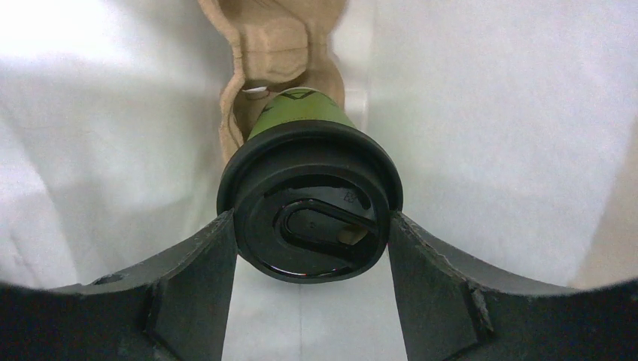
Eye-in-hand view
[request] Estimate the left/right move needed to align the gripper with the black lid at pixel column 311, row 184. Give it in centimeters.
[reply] left: 0.1
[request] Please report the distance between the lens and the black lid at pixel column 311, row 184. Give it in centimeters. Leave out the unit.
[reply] 13.2
